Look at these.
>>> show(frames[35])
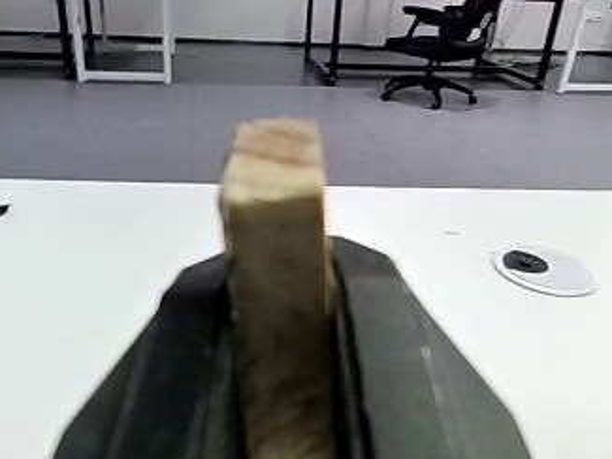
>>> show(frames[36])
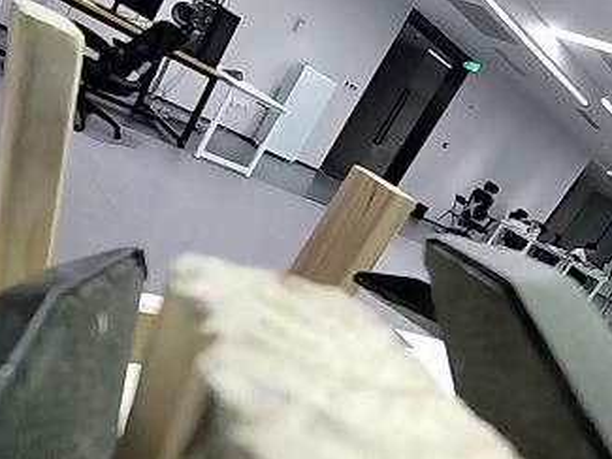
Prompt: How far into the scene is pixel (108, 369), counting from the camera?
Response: Looking through the camera, pixel (108, 369) is about 7.8 cm away.

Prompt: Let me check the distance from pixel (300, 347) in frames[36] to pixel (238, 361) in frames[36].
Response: Straight-line distance, pixel (300, 347) in frames[36] to pixel (238, 361) in frames[36]: 0.8 cm.

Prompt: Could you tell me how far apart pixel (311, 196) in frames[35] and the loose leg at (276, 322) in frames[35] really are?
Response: The real-world distance between pixel (311, 196) in frames[35] and the loose leg at (276, 322) in frames[35] is approximately 1.7 cm.

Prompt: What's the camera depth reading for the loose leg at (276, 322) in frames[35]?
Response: The distance from the camera to the loose leg at (276, 322) in frames[35] is 7.3 cm.

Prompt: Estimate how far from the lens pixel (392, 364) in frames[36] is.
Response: Seen from the camera, pixel (392, 364) in frames[36] lies at a depth of 6.8 cm.

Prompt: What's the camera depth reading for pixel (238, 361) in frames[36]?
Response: The camera is separated from pixel (238, 361) in frames[36] by 6.1 cm.

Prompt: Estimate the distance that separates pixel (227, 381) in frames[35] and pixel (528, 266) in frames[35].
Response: distance from pixel (227, 381) in frames[35] to pixel (528, 266) in frames[35] is roughly 32.9 cm

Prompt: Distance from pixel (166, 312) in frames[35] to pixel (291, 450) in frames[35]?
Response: A straight line from pixel (291, 450) in frames[35] to pixel (166, 312) in frames[35] would be 2.6 cm long.

